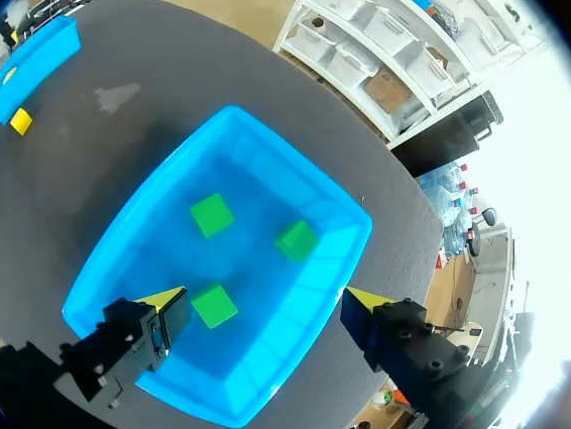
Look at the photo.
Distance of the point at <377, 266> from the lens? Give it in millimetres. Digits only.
265
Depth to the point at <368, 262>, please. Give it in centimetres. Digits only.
26.1
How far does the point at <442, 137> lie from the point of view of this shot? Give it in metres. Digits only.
1.096
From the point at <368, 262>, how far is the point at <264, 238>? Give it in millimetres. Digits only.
144
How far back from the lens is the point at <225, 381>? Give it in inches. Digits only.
6.3
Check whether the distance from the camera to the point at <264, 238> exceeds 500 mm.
nope
